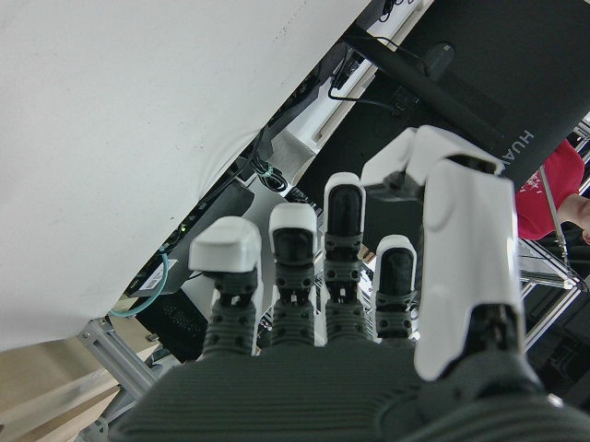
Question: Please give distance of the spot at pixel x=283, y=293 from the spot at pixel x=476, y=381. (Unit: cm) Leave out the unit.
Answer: 12.3

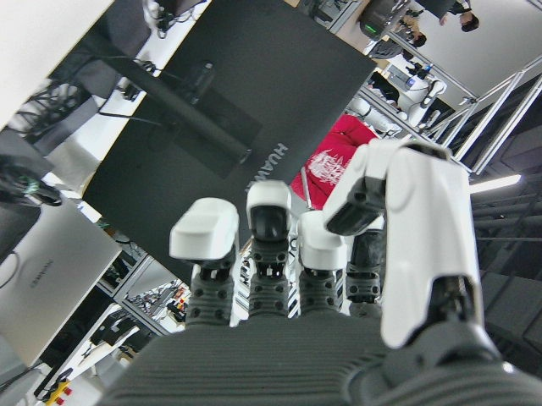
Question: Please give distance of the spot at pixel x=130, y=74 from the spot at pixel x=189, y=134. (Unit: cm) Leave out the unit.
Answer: 14.0

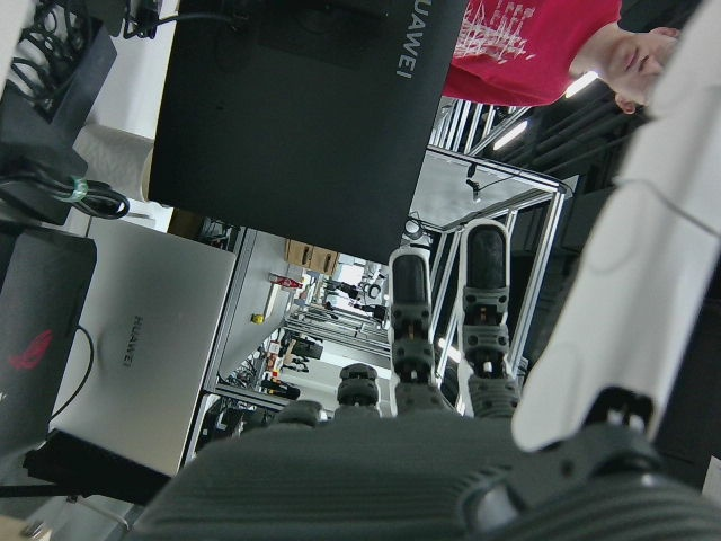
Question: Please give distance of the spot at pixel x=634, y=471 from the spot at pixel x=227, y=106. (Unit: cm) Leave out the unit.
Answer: 60.6

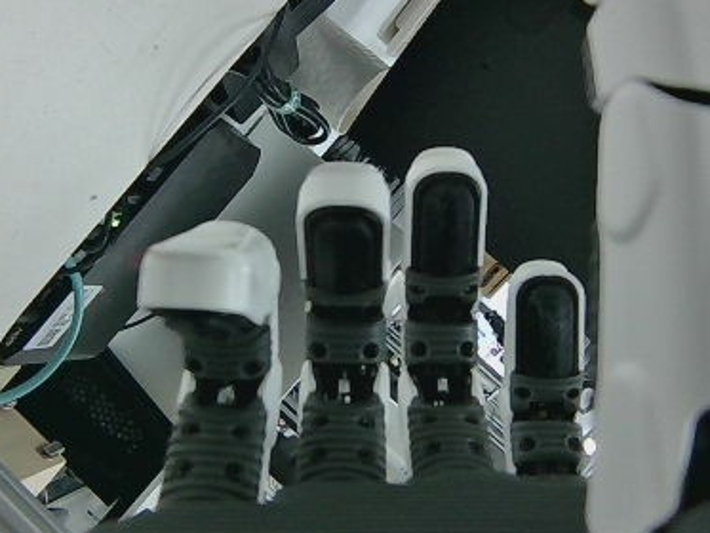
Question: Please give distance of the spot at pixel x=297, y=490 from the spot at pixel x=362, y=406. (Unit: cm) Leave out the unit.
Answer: 8.8

